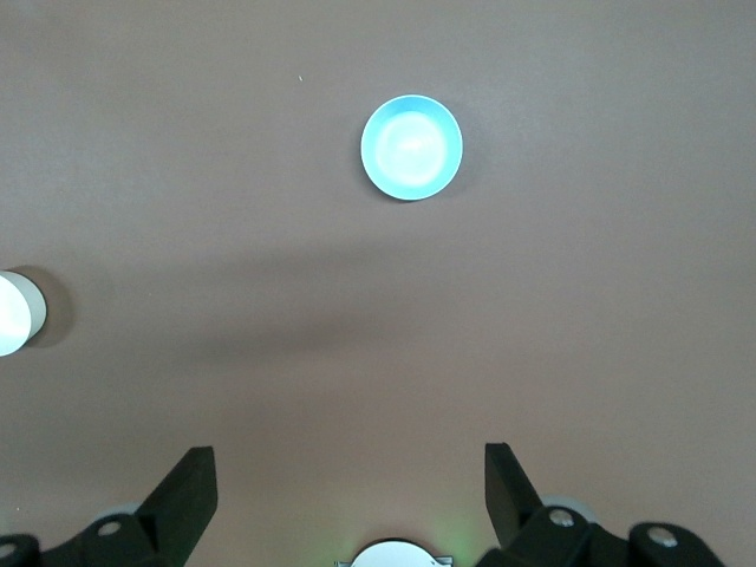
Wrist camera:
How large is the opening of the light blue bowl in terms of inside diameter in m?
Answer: 0.11
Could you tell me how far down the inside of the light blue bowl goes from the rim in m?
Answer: 0.02
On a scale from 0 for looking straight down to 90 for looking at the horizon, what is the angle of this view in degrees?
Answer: 13
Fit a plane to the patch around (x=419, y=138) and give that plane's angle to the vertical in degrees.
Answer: 89
